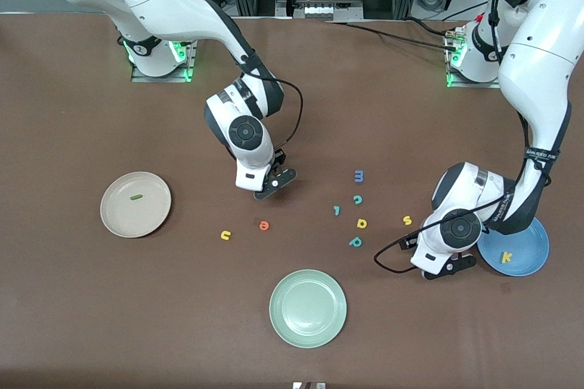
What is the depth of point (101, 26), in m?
1.334
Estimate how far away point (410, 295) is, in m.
1.042
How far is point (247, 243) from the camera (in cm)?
109.2
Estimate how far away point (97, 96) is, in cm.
124.7
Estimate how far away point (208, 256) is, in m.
1.078
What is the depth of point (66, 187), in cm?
114.3
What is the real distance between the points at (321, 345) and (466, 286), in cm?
41.7
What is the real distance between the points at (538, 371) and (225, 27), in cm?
107.9
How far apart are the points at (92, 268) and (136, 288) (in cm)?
14.1
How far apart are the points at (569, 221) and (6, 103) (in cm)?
175.0
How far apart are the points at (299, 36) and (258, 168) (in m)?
0.638
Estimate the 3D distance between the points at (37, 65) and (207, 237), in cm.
84.6
